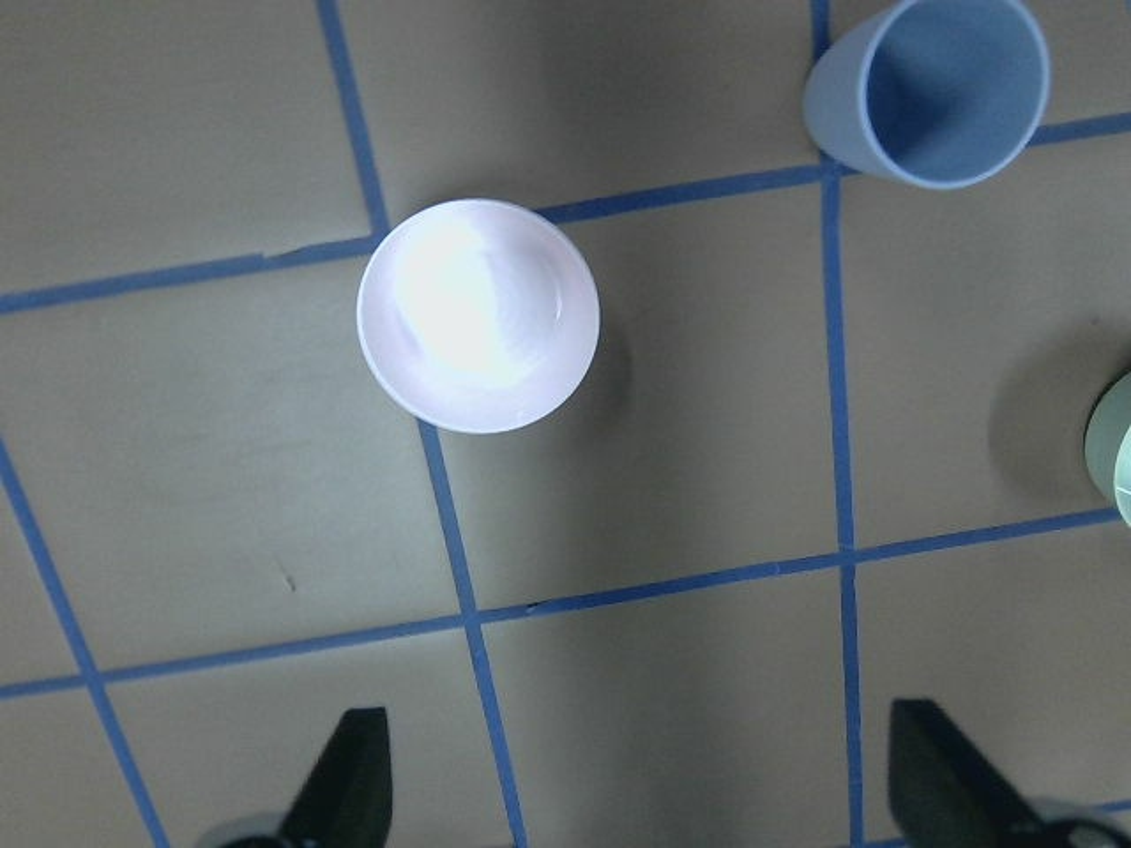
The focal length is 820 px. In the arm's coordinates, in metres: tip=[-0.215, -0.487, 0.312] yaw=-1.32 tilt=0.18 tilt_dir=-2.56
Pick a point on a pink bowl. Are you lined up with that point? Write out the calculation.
Pink bowl: pixel (478, 317)
Spot straight below the gripper: (563, 386)
Gap right in the image ≈ -0.045 m
Gap up in the image ≈ 0.033 m
Image right, in the arm's axes = (cos(yaw), sin(yaw)) = (cos(-1.32), sin(-1.32)) = (0.248, -0.969)
Image up, in the arm's axes = (-sin(yaw), cos(yaw)) = (0.969, 0.248)
Move = gap right * image right + gap up * image up = -0.045 * (0.248, -0.969) + 0.033 * (0.969, 0.248) = (0.021, 0.052) m
Goal = tip + move = (-0.215, -0.487) + (0.021, 0.052) = (-0.194, -0.435) m
Length of the move = sqrt(0.021^2 + 0.052^2) = 0.056 m
Lined up (within 0.02 m)? 0.056 >= 0.02, so no
